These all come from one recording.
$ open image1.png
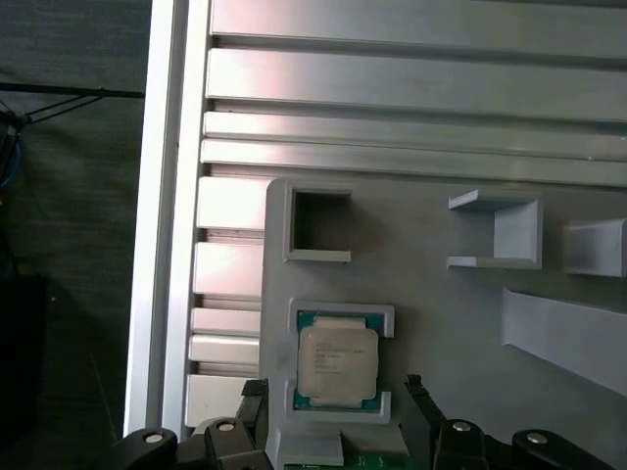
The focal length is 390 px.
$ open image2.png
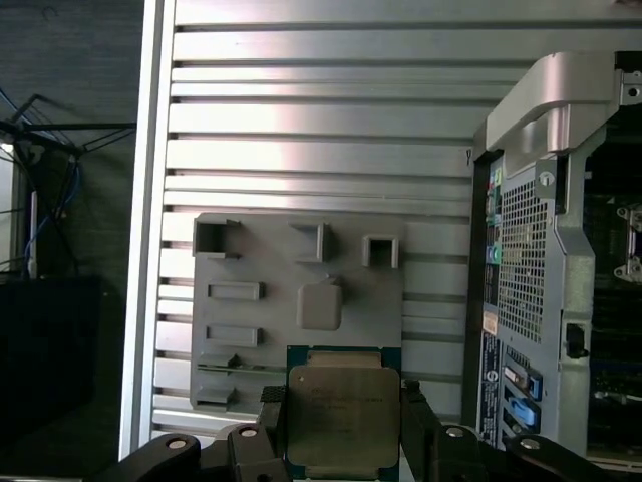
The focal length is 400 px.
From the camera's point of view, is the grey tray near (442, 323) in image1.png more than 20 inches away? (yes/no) no
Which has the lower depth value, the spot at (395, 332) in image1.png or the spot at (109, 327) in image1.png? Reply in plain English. The spot at (395, 332) in image1.png is closer to the camera.
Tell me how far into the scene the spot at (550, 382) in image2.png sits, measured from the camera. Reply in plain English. Somewhere near 9.3 inches.
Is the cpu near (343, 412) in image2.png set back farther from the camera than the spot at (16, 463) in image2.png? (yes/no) no
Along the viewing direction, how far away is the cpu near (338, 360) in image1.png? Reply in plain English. Roughly 8.3 inches from the viewpoint.
